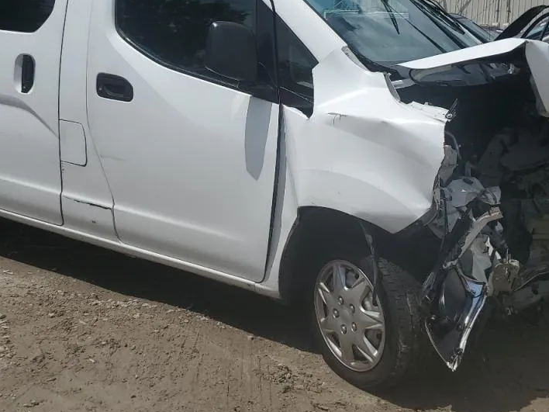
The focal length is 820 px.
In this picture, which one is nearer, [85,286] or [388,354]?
[388,354]

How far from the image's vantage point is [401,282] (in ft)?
11.5

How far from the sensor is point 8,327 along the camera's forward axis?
14.3 ft

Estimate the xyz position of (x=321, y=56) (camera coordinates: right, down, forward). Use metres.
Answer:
(0.21, -0.66, 3.60)

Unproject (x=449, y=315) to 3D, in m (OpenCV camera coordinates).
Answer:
(0.72, 0.45, 3.43)

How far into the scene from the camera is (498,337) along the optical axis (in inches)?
174

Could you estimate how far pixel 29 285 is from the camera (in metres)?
4.98

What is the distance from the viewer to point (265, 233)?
3.82 meters

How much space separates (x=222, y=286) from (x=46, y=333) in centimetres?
116

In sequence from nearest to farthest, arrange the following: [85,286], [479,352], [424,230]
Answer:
[424,230] < [479,352] < [85,286]

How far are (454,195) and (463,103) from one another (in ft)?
1.99

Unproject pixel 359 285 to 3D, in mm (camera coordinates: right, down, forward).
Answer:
(374, 351, 3663)

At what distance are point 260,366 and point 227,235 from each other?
2.13ft

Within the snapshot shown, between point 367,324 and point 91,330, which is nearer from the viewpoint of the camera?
point 367,324

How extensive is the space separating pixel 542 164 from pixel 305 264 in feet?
3.92

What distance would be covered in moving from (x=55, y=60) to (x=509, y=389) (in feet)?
9.49

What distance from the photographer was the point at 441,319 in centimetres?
344

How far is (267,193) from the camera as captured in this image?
378 cm

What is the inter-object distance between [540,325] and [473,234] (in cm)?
154

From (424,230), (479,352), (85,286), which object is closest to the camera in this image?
(424,230)

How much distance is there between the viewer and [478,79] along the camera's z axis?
3562 mm

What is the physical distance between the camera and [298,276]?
155 inches
